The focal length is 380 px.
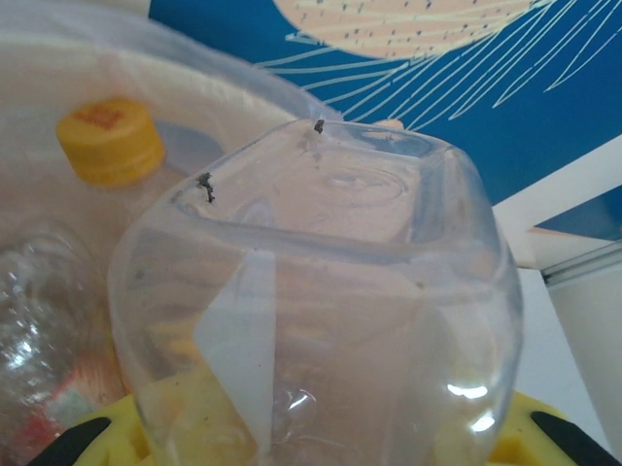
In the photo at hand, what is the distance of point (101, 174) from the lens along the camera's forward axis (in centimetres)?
12.4

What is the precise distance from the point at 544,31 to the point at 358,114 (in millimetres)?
132

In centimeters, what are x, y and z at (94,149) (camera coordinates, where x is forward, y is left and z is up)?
(12.0, 6.9, 2.6)

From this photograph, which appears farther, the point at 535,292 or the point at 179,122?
the point at 535,292

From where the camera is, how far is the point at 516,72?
0.906ft

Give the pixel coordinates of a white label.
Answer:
(248, 335)

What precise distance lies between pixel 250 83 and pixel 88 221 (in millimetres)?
82

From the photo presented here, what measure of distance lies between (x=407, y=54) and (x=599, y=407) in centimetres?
79.0

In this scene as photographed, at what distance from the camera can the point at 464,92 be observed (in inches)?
11.37

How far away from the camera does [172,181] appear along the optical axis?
0.525 ft

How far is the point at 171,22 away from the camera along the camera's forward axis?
21.1 cm

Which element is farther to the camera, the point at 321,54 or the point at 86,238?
the point at 321,54

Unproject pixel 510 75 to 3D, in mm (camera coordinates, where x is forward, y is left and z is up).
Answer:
(278, -146, 116)

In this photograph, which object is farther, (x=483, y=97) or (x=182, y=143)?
(x=483, y=97)

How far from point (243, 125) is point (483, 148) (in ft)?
0.93

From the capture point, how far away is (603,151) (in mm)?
392

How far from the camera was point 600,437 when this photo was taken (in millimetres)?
625

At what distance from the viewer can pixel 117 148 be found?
12.2 cm
